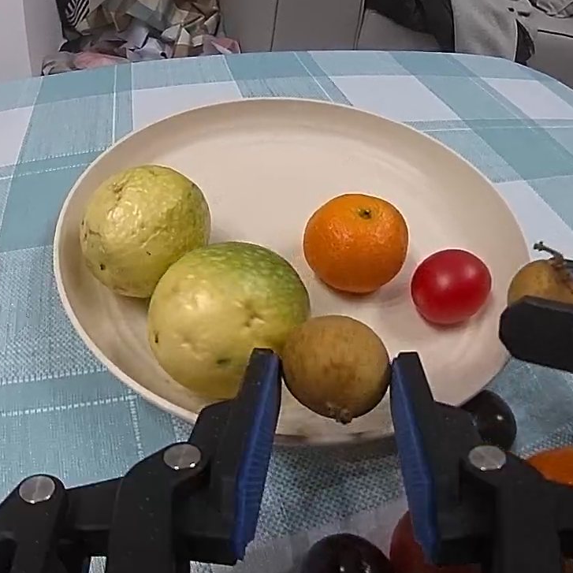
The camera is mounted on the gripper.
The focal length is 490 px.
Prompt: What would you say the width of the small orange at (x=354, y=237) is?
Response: 1.6 inches

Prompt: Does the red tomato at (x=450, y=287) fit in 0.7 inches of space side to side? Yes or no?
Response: no

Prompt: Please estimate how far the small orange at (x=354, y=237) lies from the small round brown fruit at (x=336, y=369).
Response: 2.8 inches

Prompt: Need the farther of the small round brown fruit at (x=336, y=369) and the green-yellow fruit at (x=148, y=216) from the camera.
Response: the green-yellow fruit

